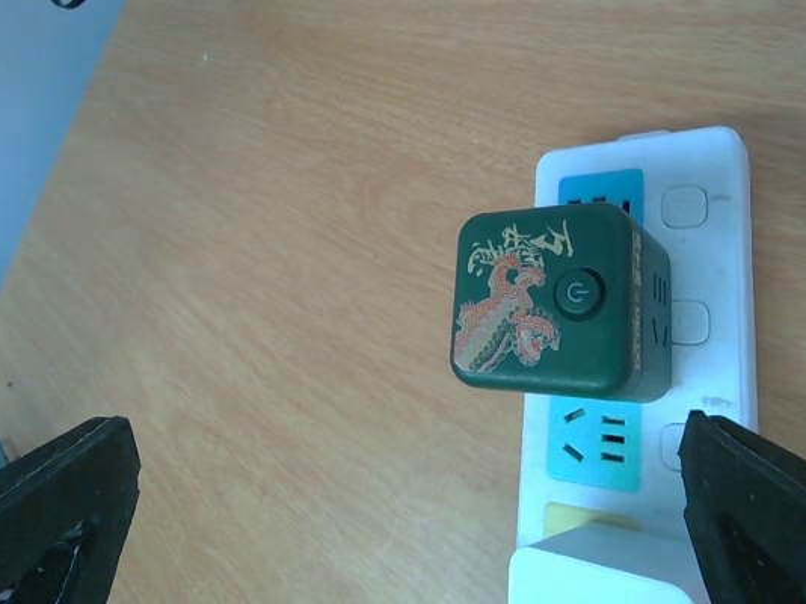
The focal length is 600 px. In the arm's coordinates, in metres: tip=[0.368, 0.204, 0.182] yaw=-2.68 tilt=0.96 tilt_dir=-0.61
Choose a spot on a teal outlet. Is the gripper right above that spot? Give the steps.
Teal outlet: at (593, 434)
Where the gripper would land: (635, 452)
Gap right in the image ≈ -0.014 m
Gap up in the image ≈ 0.006 m
Image right, in the arm's axes = (cos(yaw), sin(yaw)) = (cos(-2.68), sin(-2.68)) = (-0.895, -0.445)
Image up, in the arm's axes = (-sin(yaw), cos(yaw)) = (0.445, -0.895)
Move = gap right × image right + gap up × image up = -0.014 × (-0.895, -0.445) + 0.006 × (0.445, -0.895) = (0.015, 0.001) m
New position = tip + move = (0.368, 0.204) + (0.015, 0.001) = (0.383, 0.205) m
Length of the move = √(0.015² + 0.001²) = 0.015 m
Lined up (within 0.02 m)? 0.015 < 0.02, so yes
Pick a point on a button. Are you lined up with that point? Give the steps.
Button: at (684, 204)
Where the gripper would land: (635, 452)
Gap right in the image ≈ 0.028 m
Gap up in the image ≈ 0.084 m
Image right, in the arm's axes = (cos(yaw), sin(yaw)) = (cos(-2.68), sin(-2.68)) = (-0.895, -0.445)
Image up, in the arm's axes = (-sin(yaw), cos(yaw)) = (0.445, -0.895)
Move = gap right × image right + gap up × image up = 0.028 × (-0.895, -0.445) + 0.084 × (0.445, -0.895) = (0.012, -0.088) m
New position = tip + move = (0.368, 0.204) + (0.012, -0.088) = (0.380, 0.116) m
Length of the move = √(0.012² + (-0.088)²) = 0.089 m
Lined up (within 0.02 m)? 0.089 ≥ 0.02, so no
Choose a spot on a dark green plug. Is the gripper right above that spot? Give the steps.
Dark green plug: at (563, 313)
Where the gripper would land: (635, 452)
Gap right in the image ≈ 0.000 m
Gap up in the image ≈ 0.037 m
Image right, in the arm's axes = (cos(yaw), sin(yaw)) = (cos(-2.68), sin(-2.68)) = (-0.895, -0.445)
Image up, in the arm's axes = (-sin(yaw), cos(yaw)) = (0.445, -0.895)
Move = gap right × image right + gap up × image up = 0.000 × (-0.895, -0.445) + 0.037 × (0.445, -0.895) = (0.016, -0.033) m
New position = tip + move = (0.368, 0.204) + (0.016, -0.033) = (0.384, 0.171) m
Length of the move = √(0.016² + (-0.033)²) = 0.037 m
Lined up (within 0.02 m)? 0.037 ≥ 0.02, so no
